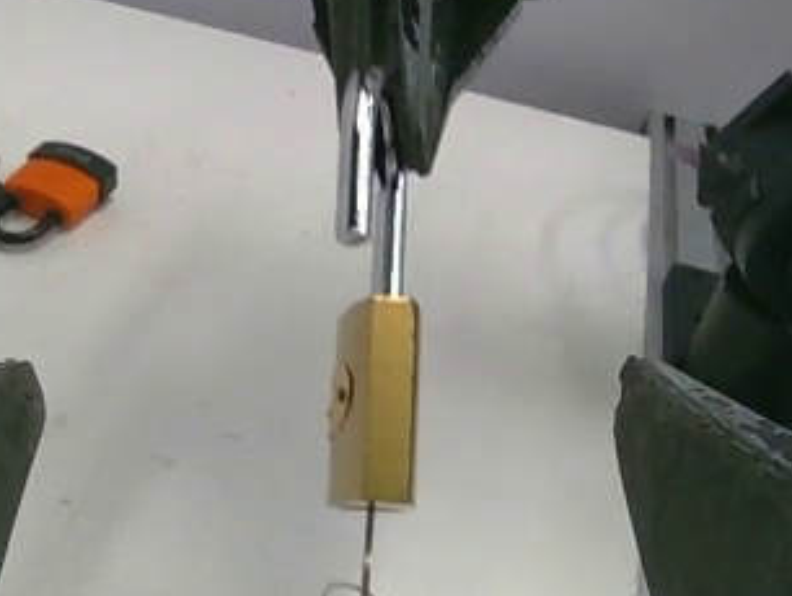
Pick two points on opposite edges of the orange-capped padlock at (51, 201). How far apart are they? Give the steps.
Real size ≈ 4.1 cm
Edges: (18, 168), (73, 223)
Apparent size = √((73 - 18)² + (223 - 168)²) = 78 px
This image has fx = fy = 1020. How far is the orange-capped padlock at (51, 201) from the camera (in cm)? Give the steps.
Distance from the camera = focal length × real size / apparent size = 1020 × 4.1 / 78 = 53.6 cm
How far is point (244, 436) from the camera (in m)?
0.417
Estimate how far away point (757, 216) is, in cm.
39.6
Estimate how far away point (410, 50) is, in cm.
20.0
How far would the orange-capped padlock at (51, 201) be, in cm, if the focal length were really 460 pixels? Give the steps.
Distance from the camera = focal length × real size / apparent size = 460 × 4.1 / 78 = 24.2 cm
